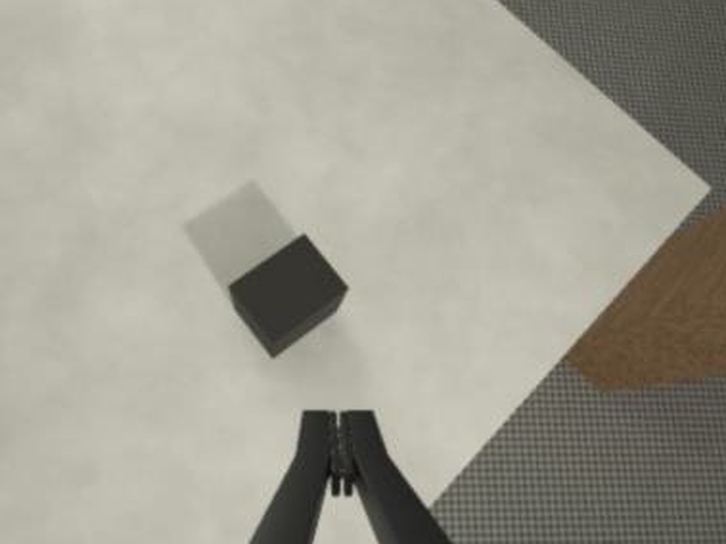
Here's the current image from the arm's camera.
**Question:** is the block @ column 288, row 295 closer than 0.1 m to the camera
Answer yes or no.
**Answer:** No.

**Question:** the depth at the spot at pixel column 395, row 236 in m?
**Answer:** Approximately 0.422 m.

**Question:** In this picture, how far from the camera is the spot at pixel column 77, row 533 in m?
**Answer:** Approximately 0.288 m.

**Question:** From this vantage point, how far off is the spot at pixel column 684, row 27 in m?
**Answer:** Approximately 2.008 m.

